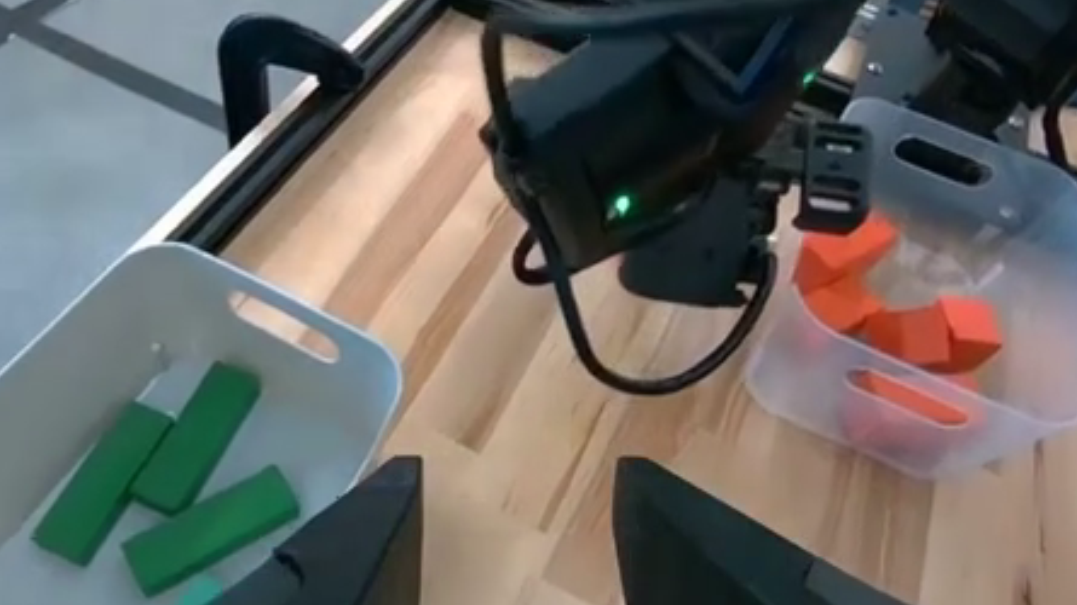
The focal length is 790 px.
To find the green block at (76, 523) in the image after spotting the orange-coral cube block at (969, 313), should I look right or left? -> left
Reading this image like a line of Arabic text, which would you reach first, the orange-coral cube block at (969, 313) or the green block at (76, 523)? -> the orange-coral cube block
